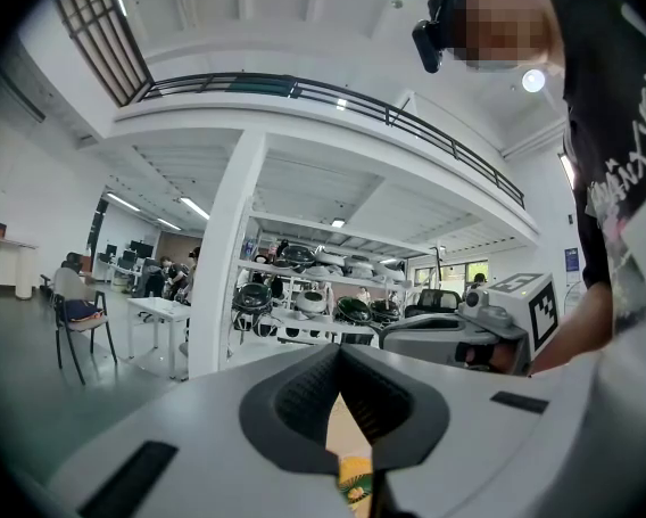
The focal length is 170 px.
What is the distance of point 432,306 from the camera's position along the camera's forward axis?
1.174m

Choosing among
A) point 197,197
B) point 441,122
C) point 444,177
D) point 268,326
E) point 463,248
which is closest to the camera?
point 268,326

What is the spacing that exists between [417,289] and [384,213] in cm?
200.2

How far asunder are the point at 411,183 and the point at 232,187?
1.863 meters

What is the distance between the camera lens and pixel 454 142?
2.068m

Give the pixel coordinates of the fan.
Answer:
(355, 484)

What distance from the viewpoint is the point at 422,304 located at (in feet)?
3.880

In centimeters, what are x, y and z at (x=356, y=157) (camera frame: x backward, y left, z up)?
(-156.4, -32.9, 102.9)

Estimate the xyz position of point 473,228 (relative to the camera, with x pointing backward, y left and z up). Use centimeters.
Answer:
(-292.5, -326.4, 67.2)

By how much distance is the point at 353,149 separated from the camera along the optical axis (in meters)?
1.494

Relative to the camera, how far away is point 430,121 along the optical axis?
247.8 centimetres

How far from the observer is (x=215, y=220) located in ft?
4.010

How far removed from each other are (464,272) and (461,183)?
12.912 feet

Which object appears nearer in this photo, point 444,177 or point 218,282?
point 218,282

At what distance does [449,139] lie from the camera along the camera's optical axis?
2.068 m

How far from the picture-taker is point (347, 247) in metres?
2.229

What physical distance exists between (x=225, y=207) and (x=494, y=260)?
18.199 feet

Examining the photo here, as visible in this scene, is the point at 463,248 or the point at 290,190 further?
the point at 463,248
